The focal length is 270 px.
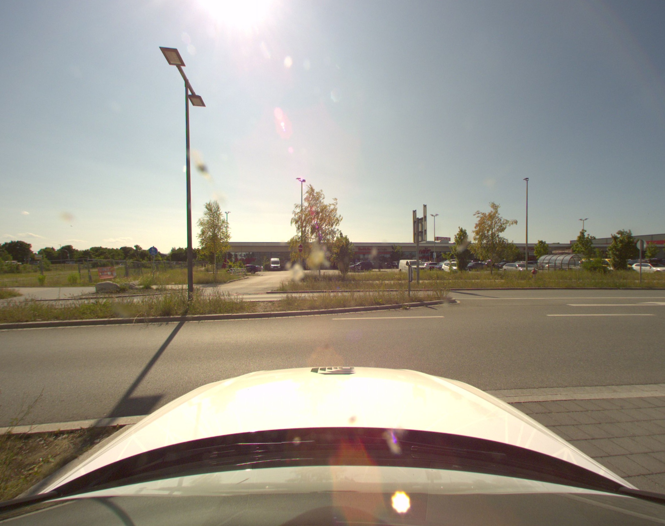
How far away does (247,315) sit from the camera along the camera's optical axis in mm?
7140

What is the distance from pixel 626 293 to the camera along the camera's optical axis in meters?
12.5

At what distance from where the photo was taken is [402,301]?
28.8ft

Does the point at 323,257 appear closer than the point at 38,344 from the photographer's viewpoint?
No

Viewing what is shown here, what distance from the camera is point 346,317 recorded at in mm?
7166

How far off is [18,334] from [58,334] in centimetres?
94

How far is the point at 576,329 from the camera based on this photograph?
19.7ft

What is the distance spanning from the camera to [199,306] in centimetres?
772

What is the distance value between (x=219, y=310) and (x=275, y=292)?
5.99 meters

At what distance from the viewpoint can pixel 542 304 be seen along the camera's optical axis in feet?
29.9

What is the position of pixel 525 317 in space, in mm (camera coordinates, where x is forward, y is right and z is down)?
(7111, 5105, 1433)

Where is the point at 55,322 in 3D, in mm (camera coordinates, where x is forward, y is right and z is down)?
(6485, -6908, 1454)

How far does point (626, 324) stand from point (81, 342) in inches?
476

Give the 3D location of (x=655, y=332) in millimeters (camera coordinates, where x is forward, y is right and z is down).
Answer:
(5737, 6858, 1453)

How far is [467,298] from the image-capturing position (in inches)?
415

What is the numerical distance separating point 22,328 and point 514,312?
1295 cm

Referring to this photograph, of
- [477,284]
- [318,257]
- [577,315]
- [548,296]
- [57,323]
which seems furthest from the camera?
[318,257]

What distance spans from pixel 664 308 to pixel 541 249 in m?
49.5

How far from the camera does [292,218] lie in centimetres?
2281

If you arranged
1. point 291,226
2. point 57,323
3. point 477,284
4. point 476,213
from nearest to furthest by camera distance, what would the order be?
point 57,323, point 477,284, point 291,226, point 476,213

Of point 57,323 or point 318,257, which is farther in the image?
point 318,257

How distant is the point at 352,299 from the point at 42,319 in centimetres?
835

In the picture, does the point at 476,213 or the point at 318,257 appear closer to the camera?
the point at 318,257
